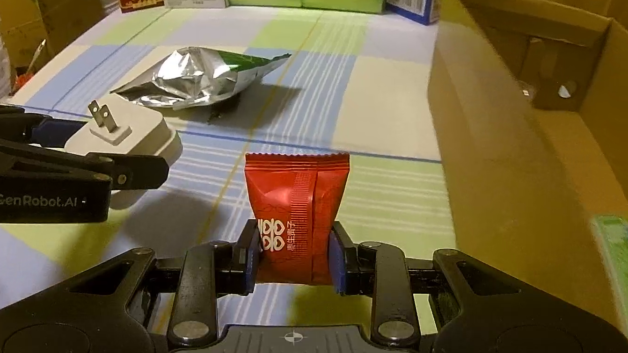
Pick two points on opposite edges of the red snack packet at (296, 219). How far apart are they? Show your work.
Physical span ≈ 5.3 cm
Endpoints: (296, 155), (296, 283)
Span in pixels = 283 - 155 = 128 px
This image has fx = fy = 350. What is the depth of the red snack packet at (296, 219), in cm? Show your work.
Distance = focal length × physical span / span in pixels = 350 × 5.3 / 128 = 14.5 cm
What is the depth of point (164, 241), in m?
0.246
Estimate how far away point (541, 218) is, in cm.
11.2
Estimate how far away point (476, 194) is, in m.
0.194
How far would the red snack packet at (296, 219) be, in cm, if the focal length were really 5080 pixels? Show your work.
Distance = focal length × physical span / span in pixels = 5080 × 5.3 / 128 = 210.3 cm
